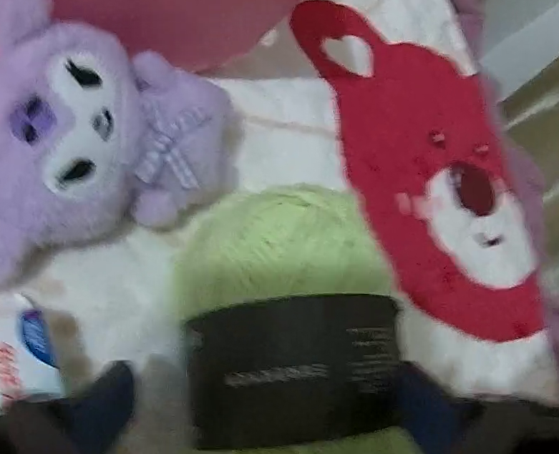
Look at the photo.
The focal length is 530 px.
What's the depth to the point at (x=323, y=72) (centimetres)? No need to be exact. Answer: approx. 29 centimetres
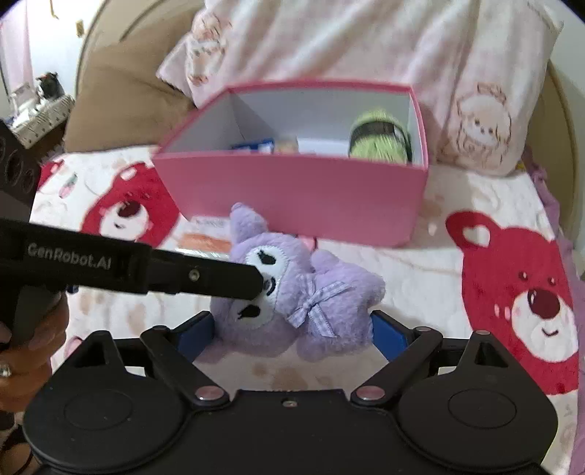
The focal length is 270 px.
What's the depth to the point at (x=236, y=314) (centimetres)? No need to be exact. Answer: approx. 14 centimetres
